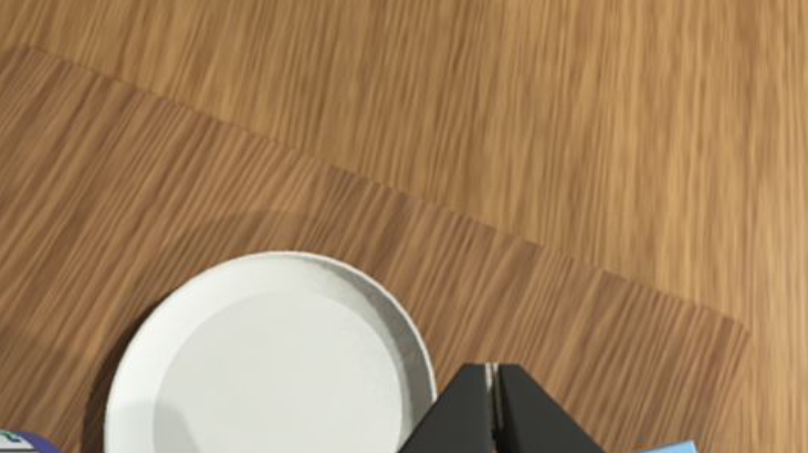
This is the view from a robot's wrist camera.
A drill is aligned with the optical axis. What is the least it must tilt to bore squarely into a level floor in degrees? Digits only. 21
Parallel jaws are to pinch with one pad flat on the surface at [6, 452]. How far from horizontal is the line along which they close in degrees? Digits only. 0
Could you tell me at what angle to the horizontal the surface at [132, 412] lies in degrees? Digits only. 28
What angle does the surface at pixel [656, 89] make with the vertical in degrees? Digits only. 90
